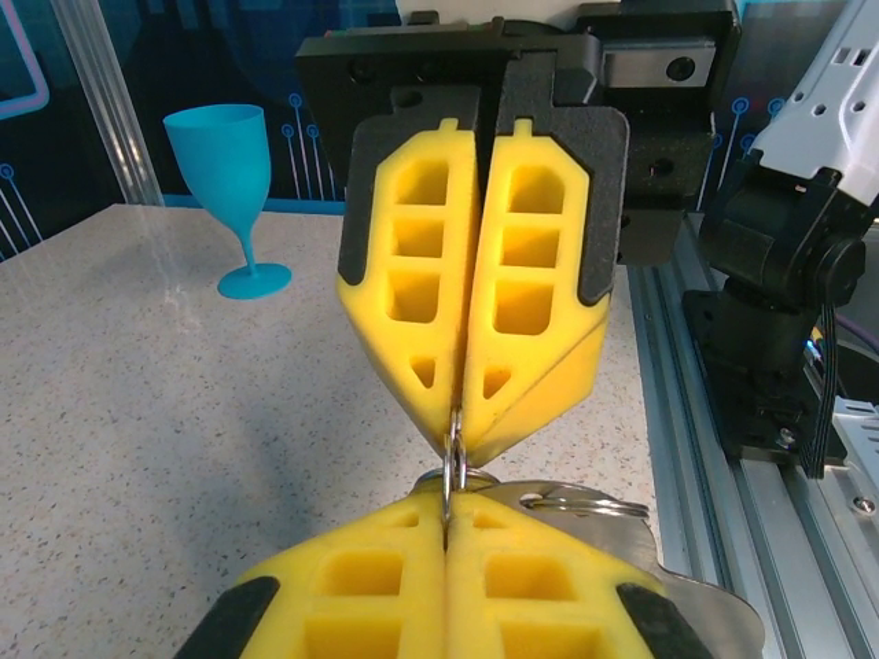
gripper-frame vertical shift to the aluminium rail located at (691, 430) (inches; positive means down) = 6.0
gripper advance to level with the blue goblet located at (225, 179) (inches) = 15.6
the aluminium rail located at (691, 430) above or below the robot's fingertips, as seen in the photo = above
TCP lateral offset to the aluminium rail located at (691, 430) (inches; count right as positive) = 6.5
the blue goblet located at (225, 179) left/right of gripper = left
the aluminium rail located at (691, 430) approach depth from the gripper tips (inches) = 8.9
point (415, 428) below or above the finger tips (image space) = above
